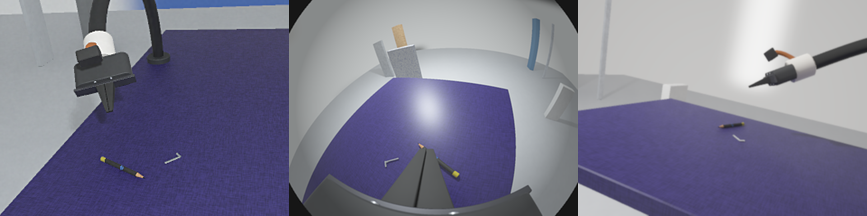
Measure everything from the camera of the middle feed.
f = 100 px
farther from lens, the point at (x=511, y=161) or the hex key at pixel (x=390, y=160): hex key at pixel (x=390, y=160)
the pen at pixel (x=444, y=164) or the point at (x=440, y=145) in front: pen at pixel (x=444, y=164)
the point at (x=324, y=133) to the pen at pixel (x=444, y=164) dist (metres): 2.66
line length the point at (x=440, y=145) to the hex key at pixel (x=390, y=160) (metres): 0.13
